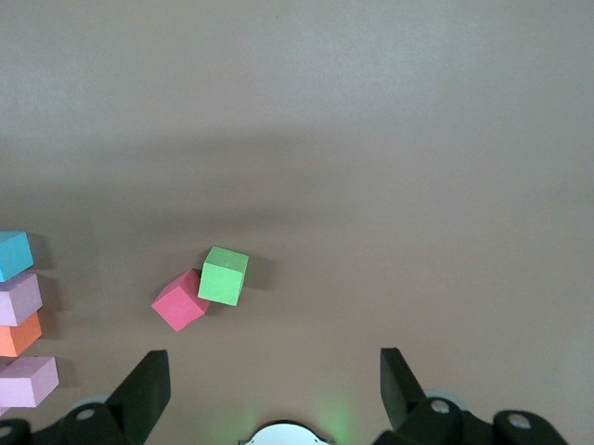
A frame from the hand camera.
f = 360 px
the loose red block at (x=180, y=299) lateral offset relative to the gripper (cm): left: 16.5
the green cube at (x=223, y=275) distance from fingertips (cm): 37.7
remaining stroke from the jaw tips to the loose red block at (x=180, y=299) (cm): 37.0
